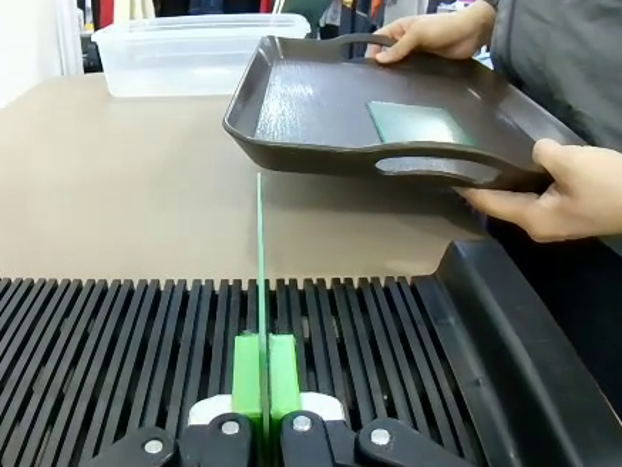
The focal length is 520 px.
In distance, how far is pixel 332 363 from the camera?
23.3 cm

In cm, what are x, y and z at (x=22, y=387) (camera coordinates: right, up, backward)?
(-12.9, -7.1, -19.9)

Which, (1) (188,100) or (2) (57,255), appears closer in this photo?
(2) (57,255)

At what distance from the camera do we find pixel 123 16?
5.803ft

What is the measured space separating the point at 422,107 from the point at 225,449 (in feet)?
1.47

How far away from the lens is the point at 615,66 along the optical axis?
353mm

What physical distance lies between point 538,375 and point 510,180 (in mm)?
178

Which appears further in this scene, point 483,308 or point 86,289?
point 86,289

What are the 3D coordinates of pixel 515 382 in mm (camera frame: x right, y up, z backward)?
(88, -63, -201)

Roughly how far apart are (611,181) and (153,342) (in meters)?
0.28

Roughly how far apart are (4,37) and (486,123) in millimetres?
1866

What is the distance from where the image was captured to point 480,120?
48.4 cm

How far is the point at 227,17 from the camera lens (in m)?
0.84

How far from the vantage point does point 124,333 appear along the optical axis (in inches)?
9.51

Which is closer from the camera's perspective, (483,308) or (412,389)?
(412,389)

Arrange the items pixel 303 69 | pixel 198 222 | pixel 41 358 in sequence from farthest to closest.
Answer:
pixel 303 69 > pixel 198 222 > pixel 41 358

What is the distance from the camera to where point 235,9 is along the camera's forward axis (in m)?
1.77

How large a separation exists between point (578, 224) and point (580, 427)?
17.3 centimetres

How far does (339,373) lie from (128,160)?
14.54 inches

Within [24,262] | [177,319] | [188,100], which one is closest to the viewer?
[177,319]

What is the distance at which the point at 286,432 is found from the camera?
114 millimetres

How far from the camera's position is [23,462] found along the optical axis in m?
0.17

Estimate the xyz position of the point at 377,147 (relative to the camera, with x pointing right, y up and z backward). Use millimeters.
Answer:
(45, 57, -334)
